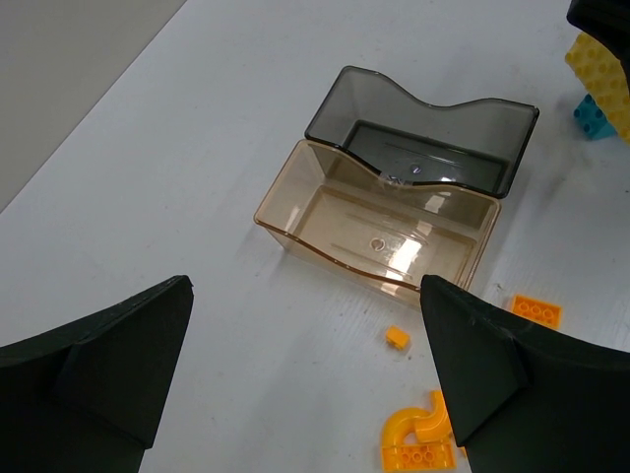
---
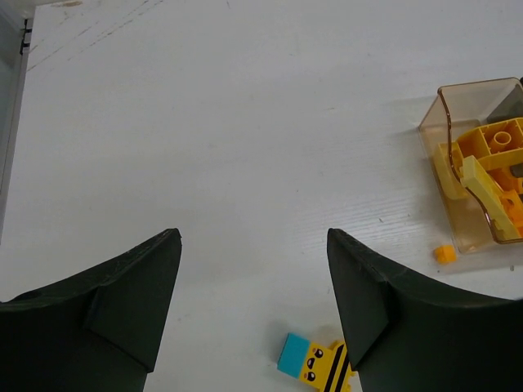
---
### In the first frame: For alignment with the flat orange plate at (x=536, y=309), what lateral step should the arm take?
Right 6.5 in.

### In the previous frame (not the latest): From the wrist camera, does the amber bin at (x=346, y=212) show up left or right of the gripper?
Right.

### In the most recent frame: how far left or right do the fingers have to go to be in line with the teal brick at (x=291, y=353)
Right 1.1 in.

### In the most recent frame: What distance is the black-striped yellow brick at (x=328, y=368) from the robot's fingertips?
7.0 in.

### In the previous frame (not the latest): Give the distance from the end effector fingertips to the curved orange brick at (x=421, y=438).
6.9 in.

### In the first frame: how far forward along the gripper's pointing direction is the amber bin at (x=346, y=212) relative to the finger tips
6.2 in.

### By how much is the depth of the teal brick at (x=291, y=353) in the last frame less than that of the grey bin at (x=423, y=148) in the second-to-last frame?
3.4 in.

